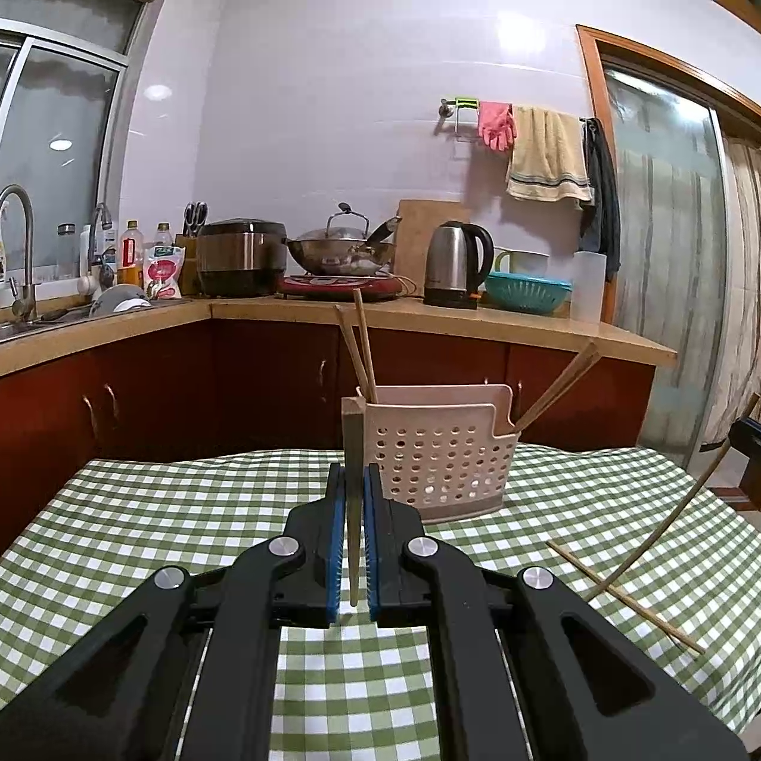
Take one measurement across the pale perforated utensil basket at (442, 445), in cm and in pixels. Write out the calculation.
Actual size ≈ 15.7 cm
Edges: (440, 385), (442, 521)
Apparent size = √((442 - 440)² + (521 - 385)²) = 136 px
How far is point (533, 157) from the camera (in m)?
0.95
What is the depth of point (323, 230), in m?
0.91
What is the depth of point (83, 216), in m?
1.04
